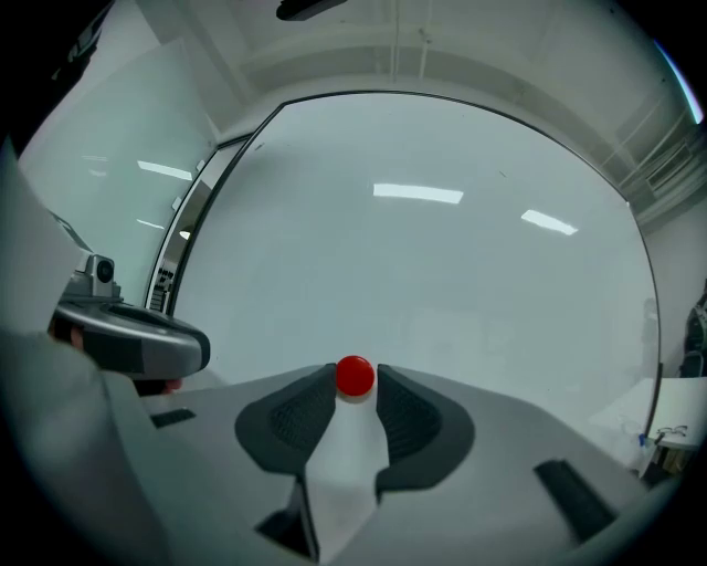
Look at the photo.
Quick one: depth of the magnet near (354, 375)?
Answer: 10.7cm
The point at (380, 164) closer than the point at (285, 356)? Yes or no?
Answer: no
is the point at (324, 247) closer than 6.8cm to the camera
Yes or no?
Answer: no
So how far away from us is the point at (482, 201) in this picture?
Answer: 14.8cm
What distance is there between the magnet near (354, 375) and the point at (495, 286)?
Answer: 14.4cm
I'd like to know the distance between the point at (324, 247) and the point at (285, 356).
Answer: 10.5cm
Now find how far the point at (327, 261) is from the point at (323, 272).
Answer: 1.1cm
